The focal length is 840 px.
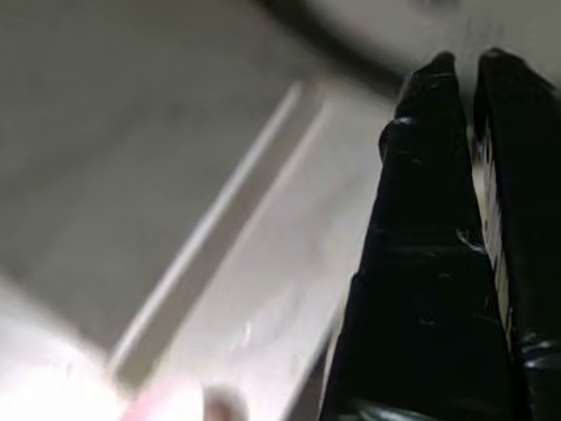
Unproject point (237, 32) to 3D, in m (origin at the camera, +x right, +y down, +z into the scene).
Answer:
(-0.051, -0.214, 1.009)

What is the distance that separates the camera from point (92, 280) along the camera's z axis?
0.936m

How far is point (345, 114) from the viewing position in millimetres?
1037

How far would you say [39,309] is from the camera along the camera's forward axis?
908 millimetres

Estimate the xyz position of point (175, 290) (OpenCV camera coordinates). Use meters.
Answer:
(-0.114, 0.088, 0.985)

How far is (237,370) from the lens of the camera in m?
0.890

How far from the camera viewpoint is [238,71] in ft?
3.350

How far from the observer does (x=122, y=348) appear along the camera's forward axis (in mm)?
956

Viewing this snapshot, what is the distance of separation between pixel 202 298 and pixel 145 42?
29.6 centimetres

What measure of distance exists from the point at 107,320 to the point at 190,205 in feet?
0.503

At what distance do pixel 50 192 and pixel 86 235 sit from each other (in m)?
0.062

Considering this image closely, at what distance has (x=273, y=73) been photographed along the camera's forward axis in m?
1.055

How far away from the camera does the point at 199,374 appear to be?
921mm

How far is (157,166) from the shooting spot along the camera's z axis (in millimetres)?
969

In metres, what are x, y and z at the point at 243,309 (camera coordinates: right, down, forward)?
(-0.037, 0.105, 0.939)

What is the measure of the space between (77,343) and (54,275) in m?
0.083

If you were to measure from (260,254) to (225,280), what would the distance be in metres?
0.050
